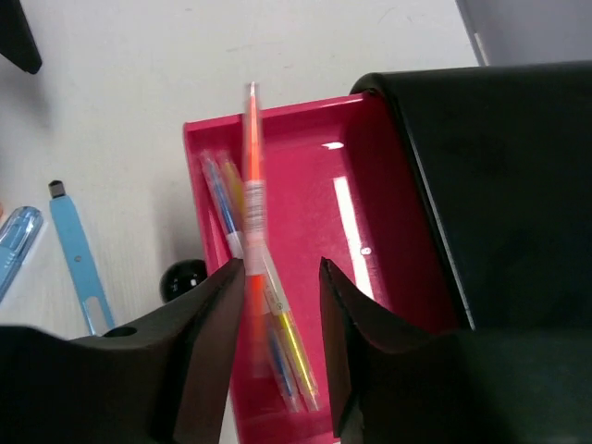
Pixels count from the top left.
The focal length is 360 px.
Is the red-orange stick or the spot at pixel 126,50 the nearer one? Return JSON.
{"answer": "red-orange stick"}
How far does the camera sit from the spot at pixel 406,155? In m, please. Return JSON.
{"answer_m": 0.180}
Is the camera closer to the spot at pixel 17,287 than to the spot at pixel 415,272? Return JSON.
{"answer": false}
